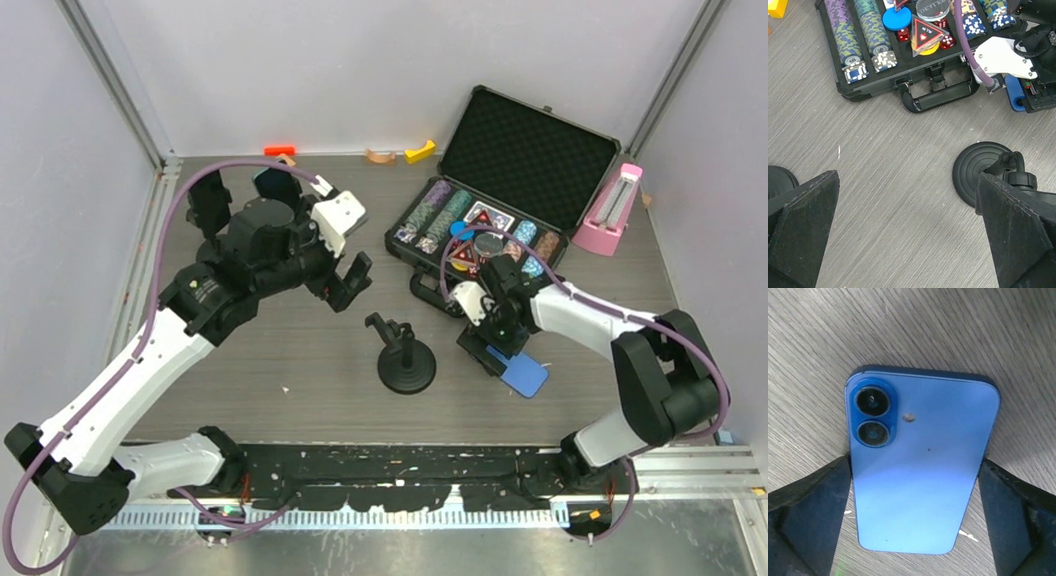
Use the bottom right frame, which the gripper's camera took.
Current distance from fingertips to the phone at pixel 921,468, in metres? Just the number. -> 0.010
